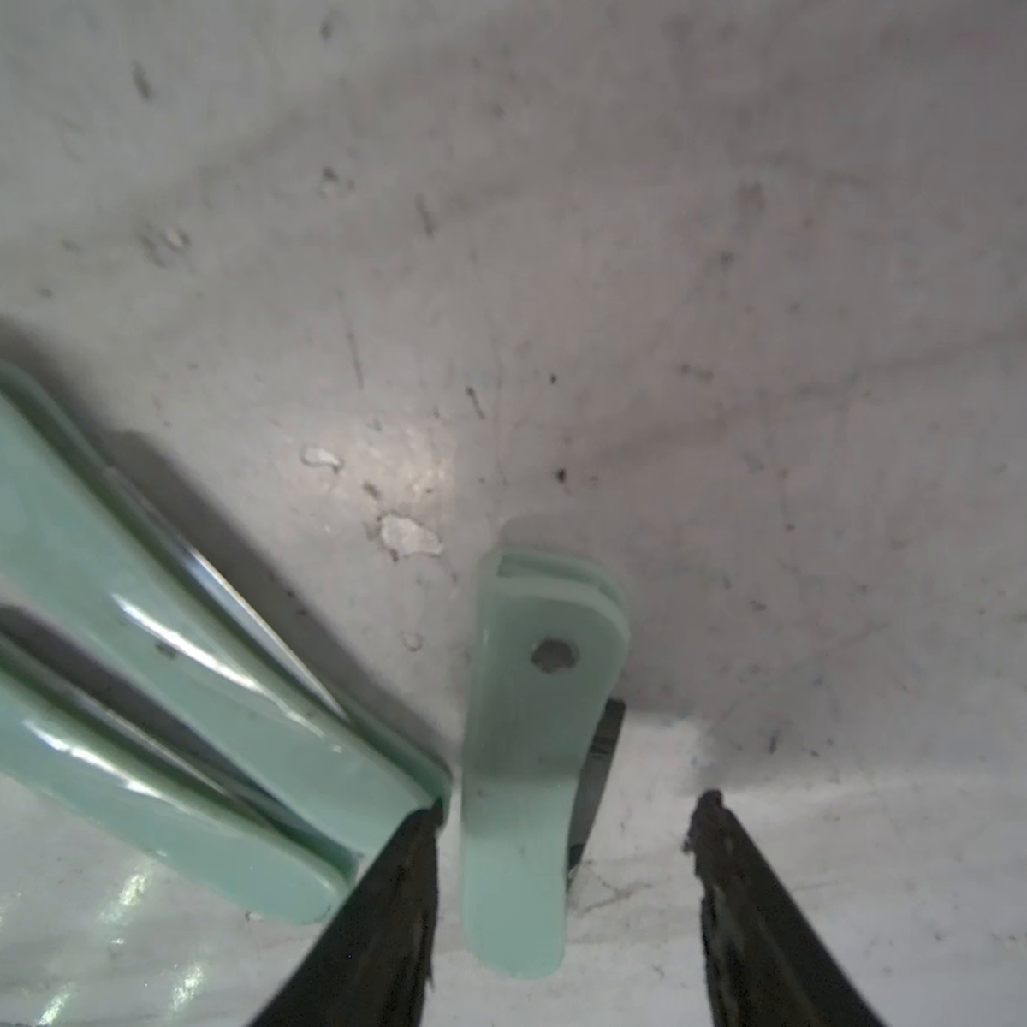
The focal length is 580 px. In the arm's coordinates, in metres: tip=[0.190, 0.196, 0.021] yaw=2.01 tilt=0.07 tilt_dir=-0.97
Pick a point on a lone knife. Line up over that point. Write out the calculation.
Lone knife: at (534, 763)
Where the gripper would land: (576, 826)
Gap right in the image ≈ -0.007 m
Gap up in the image ≈ 0.014 m
Image right, in the arm's axes = (cos(yaw), sin(yaw)) = (cos(2.01), sin(2.01)) = (-0.425, 0.905)
Image up, in the arm's axes = (-sin(yaw), cos(yaw)) = (-0.905, -0.425)
Move = gap right × image right + gap up × image up = -0.007 × (-0.425, 0.905) + 0.014 × (-0.905, -0.425) = (-0.010, -0.012) m
Goal = tip + move = (0.190, 0.196) + (-0.010, -0.012) = (0.180, 0.184) m
Length of the move = √((-0.010)² + (-0.012)²) = 0.016 m
Already lined up (within 0.02 m)? 0.016 < 0.02, so yes
